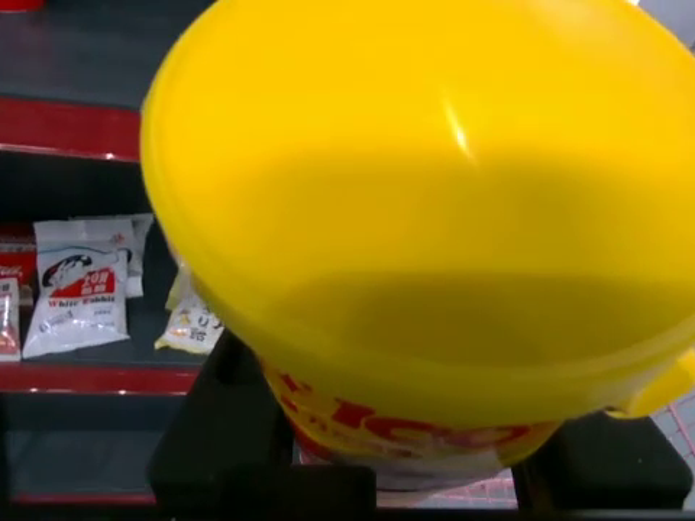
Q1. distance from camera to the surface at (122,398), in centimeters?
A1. 103.3 cm

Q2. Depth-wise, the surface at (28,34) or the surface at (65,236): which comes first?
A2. The surface at (28,34)

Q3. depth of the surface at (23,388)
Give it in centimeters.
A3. 66.1 cm

